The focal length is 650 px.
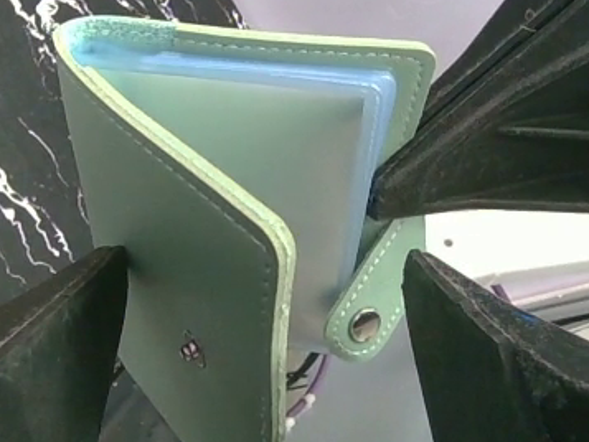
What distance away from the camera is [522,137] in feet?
0.545

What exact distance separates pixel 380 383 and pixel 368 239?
54.5 cm

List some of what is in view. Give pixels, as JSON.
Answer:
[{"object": "card holder", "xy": [235, 175]}]

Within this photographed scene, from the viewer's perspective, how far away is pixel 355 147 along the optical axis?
0.471 feet

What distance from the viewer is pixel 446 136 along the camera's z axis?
0.157 meters

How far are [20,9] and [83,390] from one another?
1.316 ft

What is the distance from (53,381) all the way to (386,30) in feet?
2.027

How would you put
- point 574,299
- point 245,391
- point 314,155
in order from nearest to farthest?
point 245,391, point 314,155, point 574,299

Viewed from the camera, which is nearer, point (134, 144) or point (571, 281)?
point (134, 144)

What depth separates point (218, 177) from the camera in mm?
106

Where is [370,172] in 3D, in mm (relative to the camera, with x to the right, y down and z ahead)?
(18, -11, 151)

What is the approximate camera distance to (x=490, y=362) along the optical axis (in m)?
0.095

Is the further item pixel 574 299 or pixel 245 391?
pixel 574 299

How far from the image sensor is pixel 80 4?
489 millimetres

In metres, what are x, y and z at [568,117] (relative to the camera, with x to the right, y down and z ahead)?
(0.071, -0.027, 0.167)

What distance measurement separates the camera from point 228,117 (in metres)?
0.136

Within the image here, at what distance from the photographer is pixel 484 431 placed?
3.86 inches

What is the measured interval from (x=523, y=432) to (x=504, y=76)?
9.7cm
